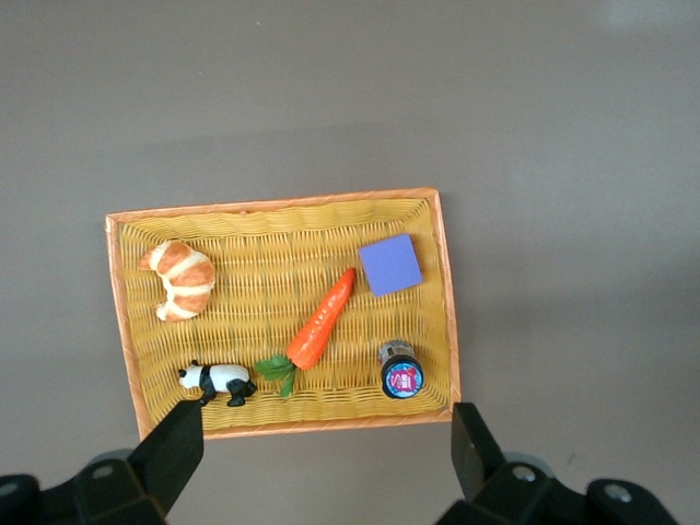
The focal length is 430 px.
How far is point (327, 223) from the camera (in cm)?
53.9
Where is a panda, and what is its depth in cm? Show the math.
Location: (212, 377)
Opposite edges: (179, 380), (255, 389)
Apparent size = sqrt((255 - 179)**2 + (389 - 380)**2) = 77 px
Actual size ~ 9.6 cm
Distance = focal length * actual size / apparent size = 430 * 9.6 / 77 = 53.6 cm
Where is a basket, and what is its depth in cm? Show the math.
Location: (278, 254)
Opposite edges: (120, 329), (453, 302)
Apparent size = sqrt((453 - 120)**2 + (329 - 302)**2) = 334 px
Actual size ~ 39.6 cm
Distance = focal length * actual size / apparent size = 430 * 39.6 / 334 = 51.0 cm
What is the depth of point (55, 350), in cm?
56.5
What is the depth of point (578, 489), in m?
0.590
